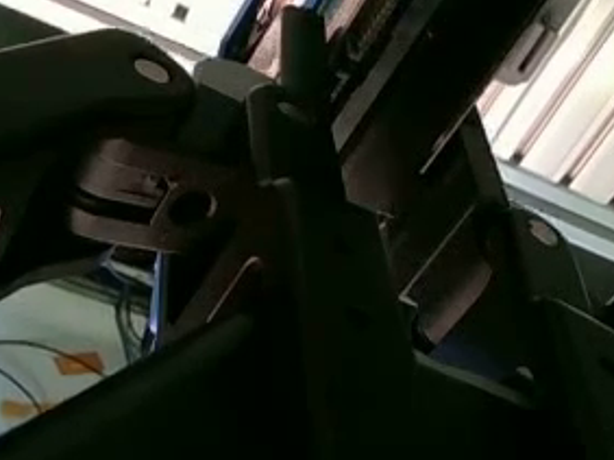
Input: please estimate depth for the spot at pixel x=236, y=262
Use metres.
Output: Roughly 0.103 metres.
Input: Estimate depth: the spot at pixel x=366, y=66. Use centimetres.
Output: That's 13.6 centimetres.
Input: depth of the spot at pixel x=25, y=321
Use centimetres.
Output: 157.8 centimetres.
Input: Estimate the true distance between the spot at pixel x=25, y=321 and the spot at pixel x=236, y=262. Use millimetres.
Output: About 1566 millimetres, straight-line.
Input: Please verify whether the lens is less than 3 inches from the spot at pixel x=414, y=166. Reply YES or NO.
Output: NO
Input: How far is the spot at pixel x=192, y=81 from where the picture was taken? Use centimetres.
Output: Estimated at 11.4 centimetres.
